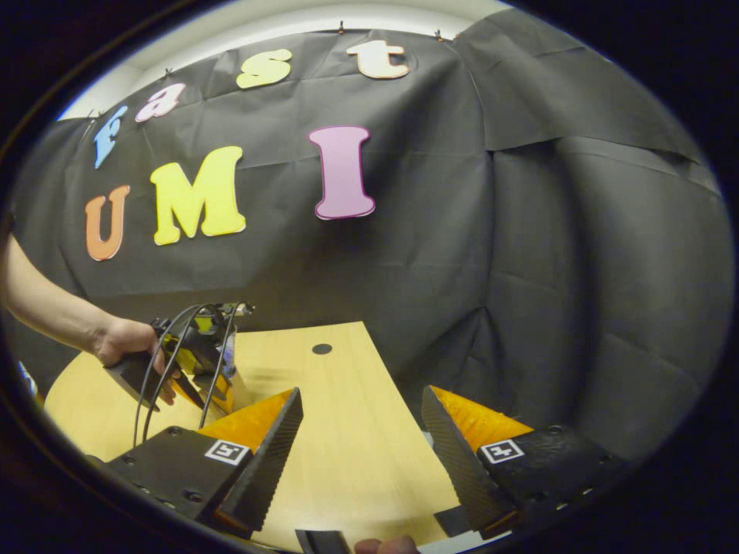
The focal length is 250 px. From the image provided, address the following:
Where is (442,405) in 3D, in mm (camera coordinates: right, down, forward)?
(40, 78, 111)

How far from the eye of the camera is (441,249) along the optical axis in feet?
2.292

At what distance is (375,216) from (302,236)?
20.9cm

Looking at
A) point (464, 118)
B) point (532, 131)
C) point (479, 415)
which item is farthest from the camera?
point (464, 118)

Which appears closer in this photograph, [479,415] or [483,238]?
[479,415]

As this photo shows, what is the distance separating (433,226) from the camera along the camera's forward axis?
688mm

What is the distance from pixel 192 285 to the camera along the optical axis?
23.88 inches

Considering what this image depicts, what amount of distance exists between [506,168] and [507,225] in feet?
0.646

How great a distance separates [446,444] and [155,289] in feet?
2.862

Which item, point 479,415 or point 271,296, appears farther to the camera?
point 271,296

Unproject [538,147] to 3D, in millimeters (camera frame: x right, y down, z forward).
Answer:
(439, -386, 437)

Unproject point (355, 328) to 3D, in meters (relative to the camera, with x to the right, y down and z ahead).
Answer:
(-0.041, 0.170, 0.704)

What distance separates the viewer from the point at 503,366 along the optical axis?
0.623m

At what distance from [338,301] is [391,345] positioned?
0.244 meters

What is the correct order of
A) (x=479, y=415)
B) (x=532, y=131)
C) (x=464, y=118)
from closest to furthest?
1. (x=479, y=415)
2. (x=532, y=131)
3. (x=464, y=118)

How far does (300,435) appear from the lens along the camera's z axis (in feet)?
1.022

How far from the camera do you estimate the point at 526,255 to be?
0.552m

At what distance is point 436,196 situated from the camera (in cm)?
66.8

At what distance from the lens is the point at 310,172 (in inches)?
24.04

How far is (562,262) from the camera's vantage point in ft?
1.459

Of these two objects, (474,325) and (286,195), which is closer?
(286,195)

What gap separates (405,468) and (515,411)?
0.513 meters

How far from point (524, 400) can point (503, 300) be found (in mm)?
350
